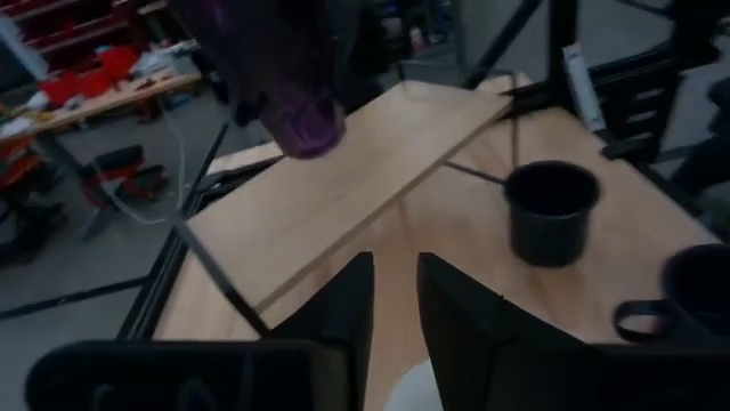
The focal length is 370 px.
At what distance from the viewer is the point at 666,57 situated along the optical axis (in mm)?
668

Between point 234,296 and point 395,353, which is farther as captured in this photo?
point 395,353

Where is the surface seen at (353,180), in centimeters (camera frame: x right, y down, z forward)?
(-1.6, -3.2, 42.5)

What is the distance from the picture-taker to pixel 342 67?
0.248 meters

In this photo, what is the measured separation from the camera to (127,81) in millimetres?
2259

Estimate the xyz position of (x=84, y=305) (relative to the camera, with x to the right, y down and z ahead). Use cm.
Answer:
(-153.4, 52.4, 198.4)

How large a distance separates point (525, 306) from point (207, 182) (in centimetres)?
67.1

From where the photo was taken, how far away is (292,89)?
237mm

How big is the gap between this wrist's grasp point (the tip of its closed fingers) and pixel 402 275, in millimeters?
384

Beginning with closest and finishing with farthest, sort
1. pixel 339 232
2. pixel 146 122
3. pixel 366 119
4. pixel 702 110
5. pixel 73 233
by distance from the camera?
pixel 339 232 → pixel 366 119 → pixel 702 110 → pixel 73 233 → pixel 146 122

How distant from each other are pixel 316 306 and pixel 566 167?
1.440ft

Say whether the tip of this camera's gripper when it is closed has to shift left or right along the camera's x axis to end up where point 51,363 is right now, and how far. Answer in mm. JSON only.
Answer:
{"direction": "left", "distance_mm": 40}

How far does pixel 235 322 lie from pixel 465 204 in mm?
370

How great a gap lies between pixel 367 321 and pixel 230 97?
0.220m

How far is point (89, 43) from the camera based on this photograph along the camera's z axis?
12.574 feet

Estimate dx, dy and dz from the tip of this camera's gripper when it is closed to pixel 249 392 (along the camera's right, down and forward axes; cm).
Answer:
(-2.1, -0.1, -7.4)

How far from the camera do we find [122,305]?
1.908m

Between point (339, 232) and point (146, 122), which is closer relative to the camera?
point (339, 232)

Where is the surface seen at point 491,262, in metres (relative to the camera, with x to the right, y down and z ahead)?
(0.156, 0.067, 0.465)

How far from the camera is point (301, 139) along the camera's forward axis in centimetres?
27.4

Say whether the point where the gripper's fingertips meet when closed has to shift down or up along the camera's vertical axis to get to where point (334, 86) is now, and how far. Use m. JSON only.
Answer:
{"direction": "up", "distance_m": 0.100}

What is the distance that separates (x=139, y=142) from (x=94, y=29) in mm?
1272

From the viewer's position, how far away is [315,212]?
39.8cm

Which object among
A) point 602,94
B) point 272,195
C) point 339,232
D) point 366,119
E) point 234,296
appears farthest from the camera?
point 602,94

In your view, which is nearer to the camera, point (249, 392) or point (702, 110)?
point (249, 392)

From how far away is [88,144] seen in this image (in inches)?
160.28

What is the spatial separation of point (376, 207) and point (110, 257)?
252.7 centimetres
